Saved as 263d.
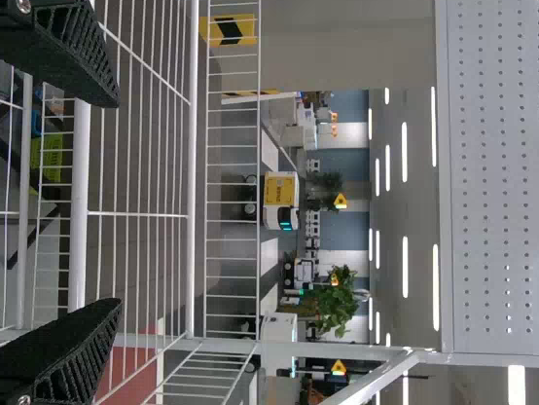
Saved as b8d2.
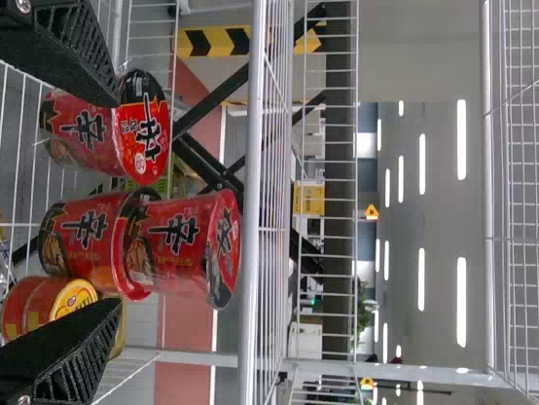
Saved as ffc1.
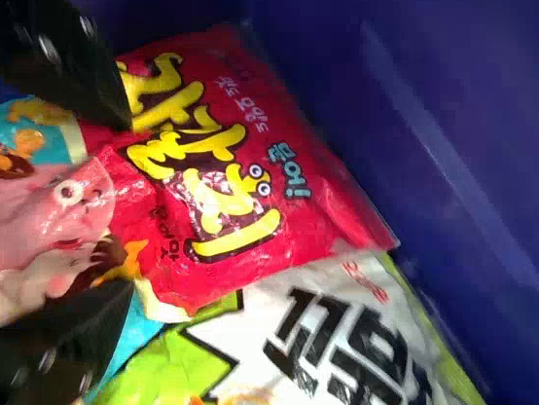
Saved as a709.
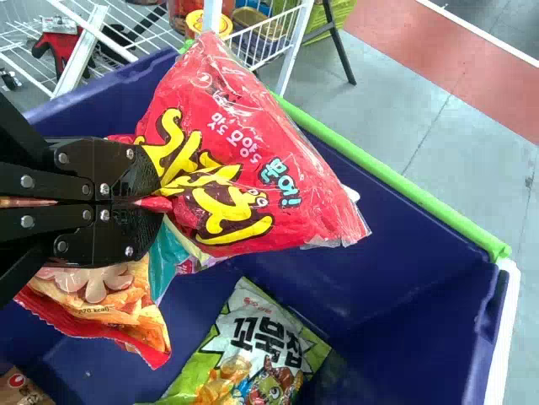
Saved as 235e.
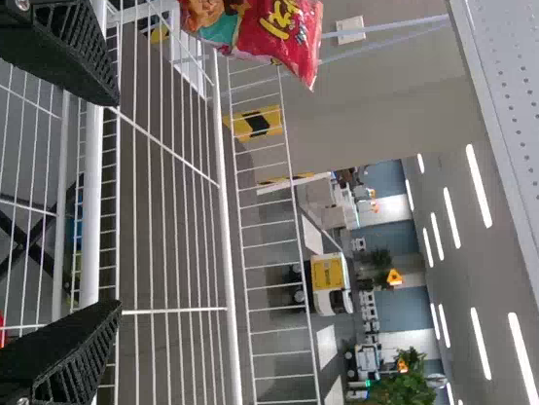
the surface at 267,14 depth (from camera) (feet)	1.5
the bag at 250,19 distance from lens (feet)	1.6
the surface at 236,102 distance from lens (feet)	5.9
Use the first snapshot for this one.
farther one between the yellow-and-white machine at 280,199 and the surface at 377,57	yellow-and-white machine at 280,199
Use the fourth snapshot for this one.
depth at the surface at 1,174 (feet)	0.3
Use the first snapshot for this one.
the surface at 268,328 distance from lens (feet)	15.0
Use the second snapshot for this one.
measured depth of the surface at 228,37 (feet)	5.5
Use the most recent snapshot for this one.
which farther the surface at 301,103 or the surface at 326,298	surface at 326,298
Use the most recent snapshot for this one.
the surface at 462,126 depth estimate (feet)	6.3
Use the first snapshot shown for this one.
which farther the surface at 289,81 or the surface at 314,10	surface at 289,81
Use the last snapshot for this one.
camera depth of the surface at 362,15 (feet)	5.5
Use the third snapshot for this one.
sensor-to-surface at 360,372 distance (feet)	0.7
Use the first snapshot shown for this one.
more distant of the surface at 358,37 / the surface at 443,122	surface at 358,37
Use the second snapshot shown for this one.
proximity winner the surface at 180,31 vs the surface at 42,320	surface at 42,320
